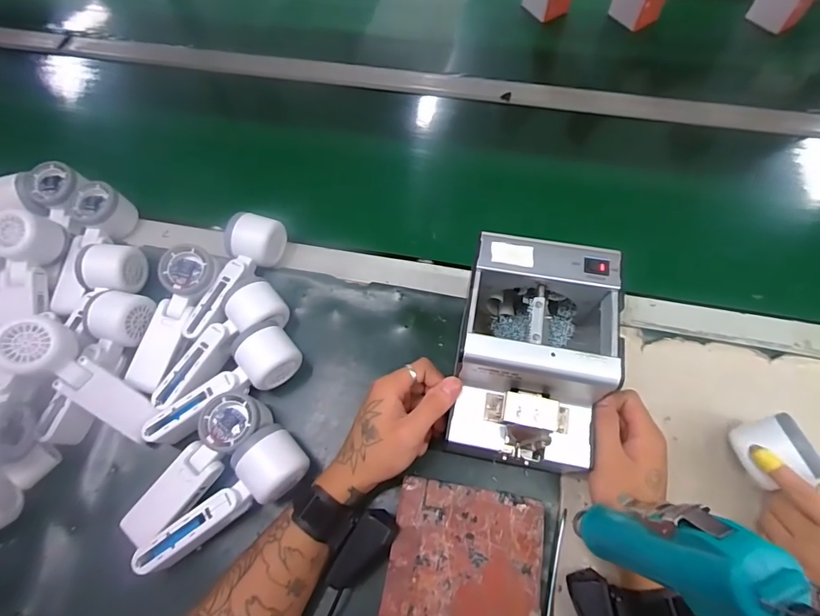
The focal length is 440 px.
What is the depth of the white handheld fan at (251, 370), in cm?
46.4
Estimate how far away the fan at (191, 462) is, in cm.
43.3
